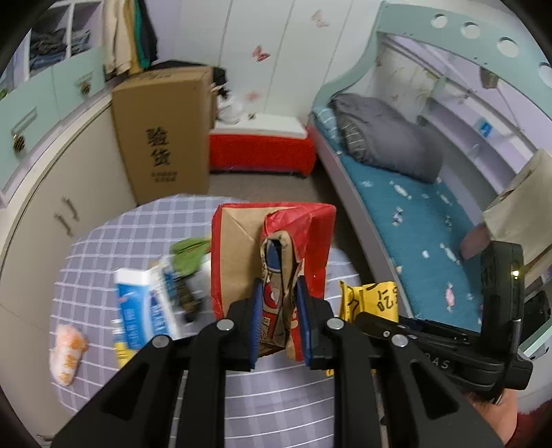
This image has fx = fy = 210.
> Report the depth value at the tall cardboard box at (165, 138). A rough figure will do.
I'd say 0.82 m.
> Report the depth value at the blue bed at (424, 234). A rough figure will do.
I'd say 0.95 m.
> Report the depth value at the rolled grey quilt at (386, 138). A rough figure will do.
I'd say 1.10 m.
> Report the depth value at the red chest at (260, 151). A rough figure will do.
I'd say 1.39 m.
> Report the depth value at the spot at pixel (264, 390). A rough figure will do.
I'd say 0.24 m.
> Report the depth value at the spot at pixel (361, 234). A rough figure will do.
I'd say 1.03 m.
